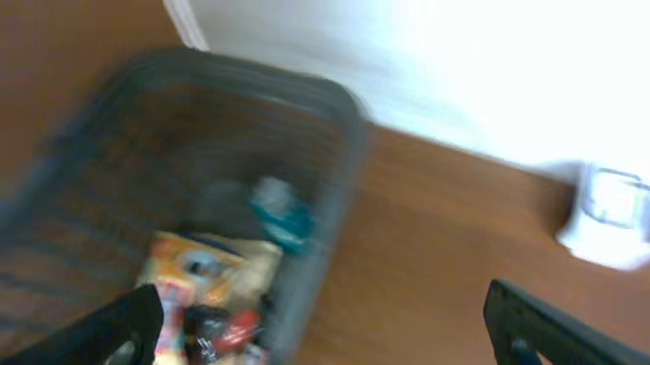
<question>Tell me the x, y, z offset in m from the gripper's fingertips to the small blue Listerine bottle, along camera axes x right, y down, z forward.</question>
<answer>-0.054, -0.002, 0.312</answer>
